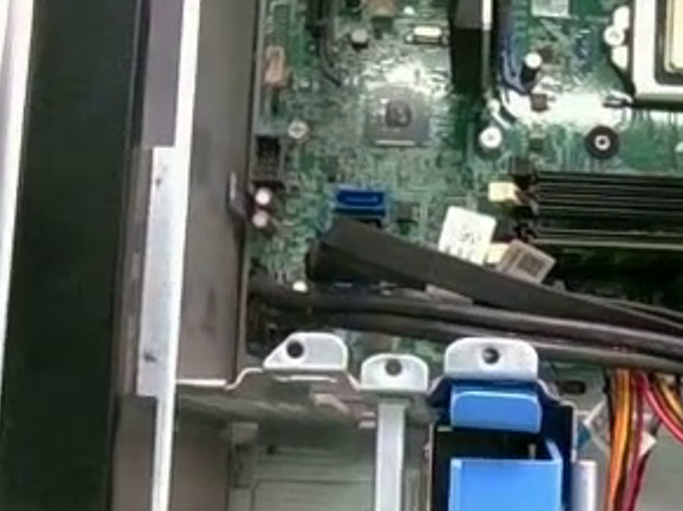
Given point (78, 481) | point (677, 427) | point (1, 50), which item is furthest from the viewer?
point (1, 50)

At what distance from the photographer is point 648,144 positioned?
1.048 ft

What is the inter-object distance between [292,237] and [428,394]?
160 millimetres

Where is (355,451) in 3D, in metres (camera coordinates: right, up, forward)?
(0.005, -0.068, 0.318)

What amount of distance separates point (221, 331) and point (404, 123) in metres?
0.10

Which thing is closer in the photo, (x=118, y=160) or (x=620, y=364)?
(x=118, y=160)

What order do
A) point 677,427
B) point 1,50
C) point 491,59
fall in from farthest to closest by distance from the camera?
point 1,50 → point 491,59 → point 677,427

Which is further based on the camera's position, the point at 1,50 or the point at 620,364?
the point at 1,50

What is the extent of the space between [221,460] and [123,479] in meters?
0.15

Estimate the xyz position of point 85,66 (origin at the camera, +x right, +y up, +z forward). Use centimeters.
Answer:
(-4.3, 3.1, 17.2)

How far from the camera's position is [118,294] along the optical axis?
16.3 centimetres

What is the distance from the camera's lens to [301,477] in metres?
0.32

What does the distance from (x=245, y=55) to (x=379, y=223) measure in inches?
2.81

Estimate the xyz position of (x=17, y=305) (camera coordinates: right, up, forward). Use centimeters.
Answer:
(-5.3, -0.9, 16.4)

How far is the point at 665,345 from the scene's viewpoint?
0.24m

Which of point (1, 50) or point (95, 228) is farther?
point (1, 50)

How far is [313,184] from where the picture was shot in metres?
0.33

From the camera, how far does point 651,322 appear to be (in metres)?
0.24

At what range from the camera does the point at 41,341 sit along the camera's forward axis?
162 mm

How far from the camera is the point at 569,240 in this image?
0.31 meters

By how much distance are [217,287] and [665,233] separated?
15.0 centimetres

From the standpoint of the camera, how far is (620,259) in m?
0.29

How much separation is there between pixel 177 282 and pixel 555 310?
111mm
